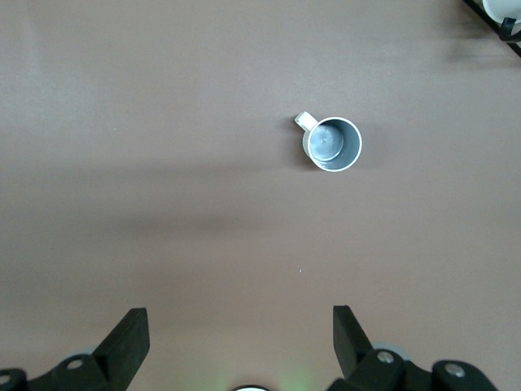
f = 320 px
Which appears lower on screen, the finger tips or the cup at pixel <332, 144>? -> the finger tips
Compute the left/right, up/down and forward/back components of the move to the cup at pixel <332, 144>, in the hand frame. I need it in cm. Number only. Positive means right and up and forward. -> (13.6, 10.5, 39.8)
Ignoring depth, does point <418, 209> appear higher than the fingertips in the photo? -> yes
